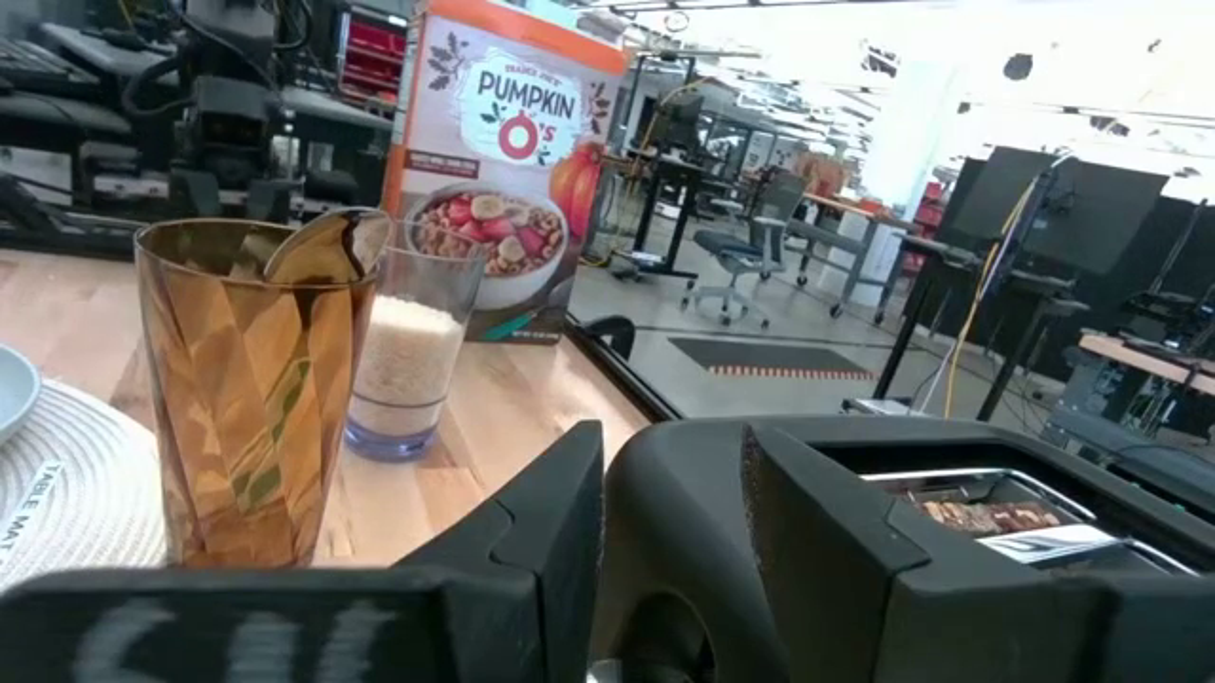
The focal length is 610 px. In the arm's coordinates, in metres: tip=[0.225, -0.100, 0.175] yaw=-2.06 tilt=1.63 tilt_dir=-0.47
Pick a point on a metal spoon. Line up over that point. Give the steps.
Metal spoon: pixel (325, 241)
Spot straight below the gripper: below the picture
Gap right in the picture: about -0.132 m
Gap up in the picture: about 0.159 m
Picture right, in the arm's axes = (cos(yaw), sin(yaw)) = (cos(-2.06), sin(-2.06)) = (-0.470, -0.883)
Picture up, in the arm's axes = (-sin(yaw), cos(yaw)) = (0.883, -0.470)
Move = gap right * picture right + gap up * picture up = -0.132 * (-0.470, -0.883) + 0.159 * (0.883, -0.470) = (0.202, 0.042) m
Target = tip + move = (0.225, -0.100) + (0.202, 0.042) = (0.427, -0.058) m
Distance to move = sqrt(0.202^2 + 0.042^2) = 0.206 m
Lined up before moving (within 0.02 m)? 0.206 >= 0.02, so no
